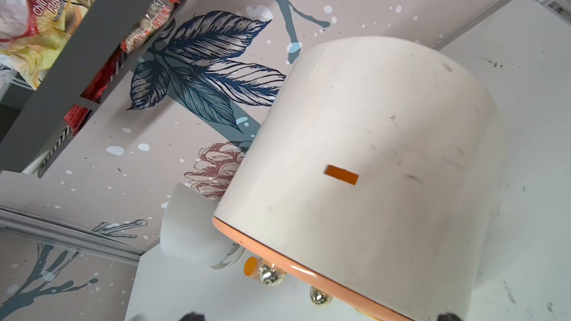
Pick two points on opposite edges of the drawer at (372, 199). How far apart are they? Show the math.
Real size ≈ 17.0 cm
Edge pixels: (324, 291), (447, 57)
Apparent size = √((447 - 324)² + (291 - 57)²) = 264 px
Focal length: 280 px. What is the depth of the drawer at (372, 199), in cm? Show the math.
Distance = focal length · real size / apparent size = 280 · 17.0 / 264 = 18.0 cm
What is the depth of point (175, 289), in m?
0.673
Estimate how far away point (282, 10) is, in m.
0.482
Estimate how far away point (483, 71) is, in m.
0.423
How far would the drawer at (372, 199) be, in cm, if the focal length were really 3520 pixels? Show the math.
Distance = focal length · real size / apparent size = 3520 · 17.0 / 264 = 226.7 cm
